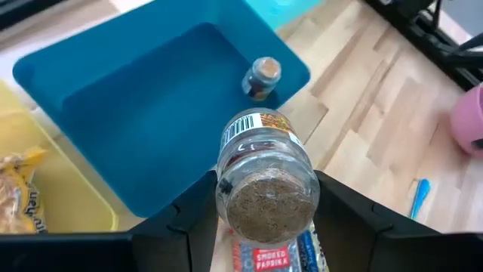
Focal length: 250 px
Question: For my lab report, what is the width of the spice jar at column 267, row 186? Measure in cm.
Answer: 3.7 cm

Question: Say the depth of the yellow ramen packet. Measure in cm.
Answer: 20.2 cm

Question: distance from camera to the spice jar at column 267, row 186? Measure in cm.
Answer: 8.3 cm

